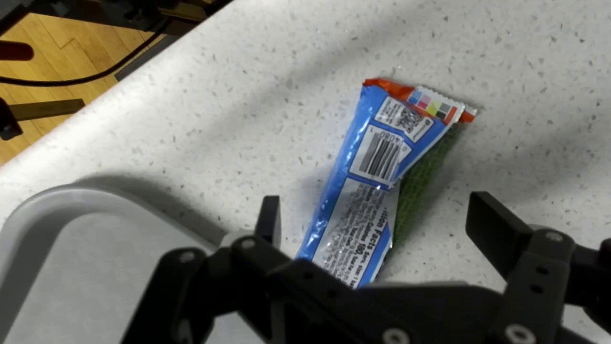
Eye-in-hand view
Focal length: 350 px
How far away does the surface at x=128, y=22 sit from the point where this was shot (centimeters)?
29.4
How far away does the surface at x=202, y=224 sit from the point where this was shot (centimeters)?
19.2
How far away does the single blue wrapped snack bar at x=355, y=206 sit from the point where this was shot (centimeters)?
16.4
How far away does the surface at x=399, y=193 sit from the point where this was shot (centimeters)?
16.0
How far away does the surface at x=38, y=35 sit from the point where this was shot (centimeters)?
104.3
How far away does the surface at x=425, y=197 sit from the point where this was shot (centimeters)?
17.9
